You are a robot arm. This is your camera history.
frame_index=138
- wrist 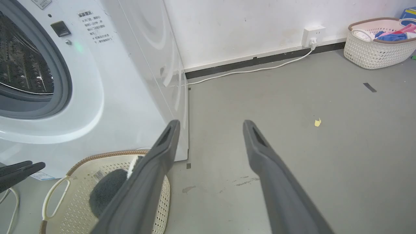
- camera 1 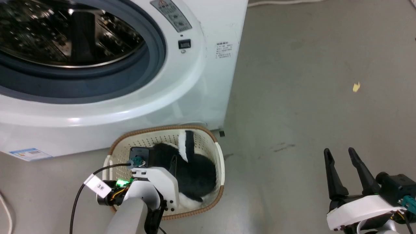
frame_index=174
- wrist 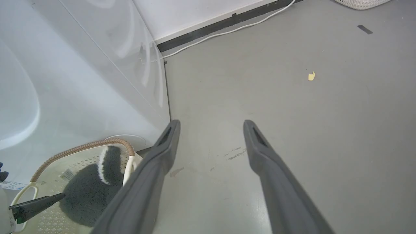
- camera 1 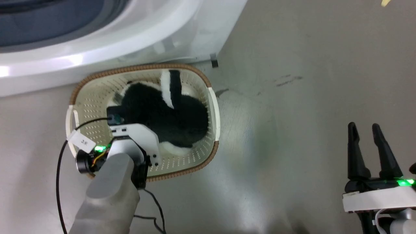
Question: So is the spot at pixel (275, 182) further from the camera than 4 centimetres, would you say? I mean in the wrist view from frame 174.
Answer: yep

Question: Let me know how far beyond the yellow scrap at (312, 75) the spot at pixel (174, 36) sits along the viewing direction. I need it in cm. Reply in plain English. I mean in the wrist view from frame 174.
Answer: Estimated 23.0 centimetres.

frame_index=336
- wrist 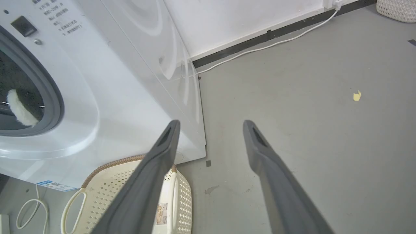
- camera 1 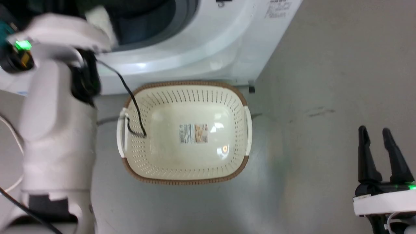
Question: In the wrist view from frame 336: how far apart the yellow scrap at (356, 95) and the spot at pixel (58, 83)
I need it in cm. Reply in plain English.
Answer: Roughly 75.3 centimetres.

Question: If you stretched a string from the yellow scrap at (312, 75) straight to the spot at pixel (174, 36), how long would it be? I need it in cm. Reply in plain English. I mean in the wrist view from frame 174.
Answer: Estimated: 60.6 centimetres.

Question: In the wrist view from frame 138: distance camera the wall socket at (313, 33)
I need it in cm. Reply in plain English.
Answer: It's about 76.6 centimetres away.

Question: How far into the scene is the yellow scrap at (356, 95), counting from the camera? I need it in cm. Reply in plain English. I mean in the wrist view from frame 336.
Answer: Roughly 47.7 centimetres from the viewpoint.

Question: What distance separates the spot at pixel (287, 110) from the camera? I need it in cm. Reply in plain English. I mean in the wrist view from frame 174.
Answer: Roughly 48.1 centimetres.

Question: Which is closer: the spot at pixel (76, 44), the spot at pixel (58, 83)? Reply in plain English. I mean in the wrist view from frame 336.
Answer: The spot at pixel (76, 44) sits closer.

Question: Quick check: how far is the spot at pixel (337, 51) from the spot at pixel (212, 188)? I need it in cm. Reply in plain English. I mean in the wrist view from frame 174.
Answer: They're about 62.9 centimetres apart.

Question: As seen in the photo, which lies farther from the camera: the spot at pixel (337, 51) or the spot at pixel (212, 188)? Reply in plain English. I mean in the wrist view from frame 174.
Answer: The spot at pixel (337, 51).

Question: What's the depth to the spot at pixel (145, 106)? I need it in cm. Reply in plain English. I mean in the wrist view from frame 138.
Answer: Roughly 35.8 centimetres from the viewpoint.

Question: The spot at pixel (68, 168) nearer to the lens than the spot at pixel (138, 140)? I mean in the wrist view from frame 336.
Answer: nope

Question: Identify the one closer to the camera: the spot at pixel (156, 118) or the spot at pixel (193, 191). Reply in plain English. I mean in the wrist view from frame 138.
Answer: It looks like the spot at pixel (156, 118) is nearer.

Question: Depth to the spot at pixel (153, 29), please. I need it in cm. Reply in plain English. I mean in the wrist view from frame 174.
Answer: The camera is 71.2 centimetres from the spot at pixel (153, 29).

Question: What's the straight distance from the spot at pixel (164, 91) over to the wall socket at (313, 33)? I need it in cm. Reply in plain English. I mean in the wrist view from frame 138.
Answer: Around 79.9 centimetres.

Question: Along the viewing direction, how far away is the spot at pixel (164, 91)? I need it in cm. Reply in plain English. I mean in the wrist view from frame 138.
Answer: Roughly 42.4 centimetres from the viewpoint.

